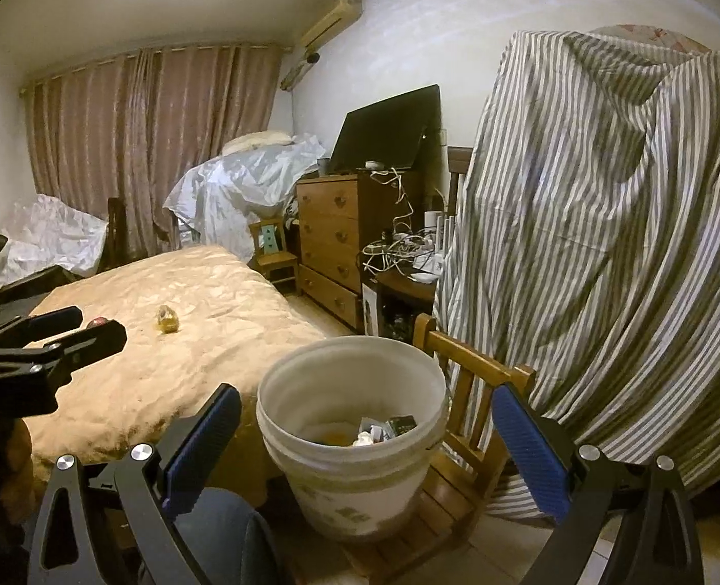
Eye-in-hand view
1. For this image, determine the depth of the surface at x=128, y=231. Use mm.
It's 2177 mm away.
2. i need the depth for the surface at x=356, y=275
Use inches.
Looks like 61.7 in.
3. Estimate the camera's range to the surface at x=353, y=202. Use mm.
That's 1441 mm.
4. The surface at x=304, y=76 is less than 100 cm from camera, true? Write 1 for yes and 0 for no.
0
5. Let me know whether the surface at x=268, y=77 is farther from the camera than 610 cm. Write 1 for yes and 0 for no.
0
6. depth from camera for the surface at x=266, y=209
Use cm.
It's about 221.9 cm away.
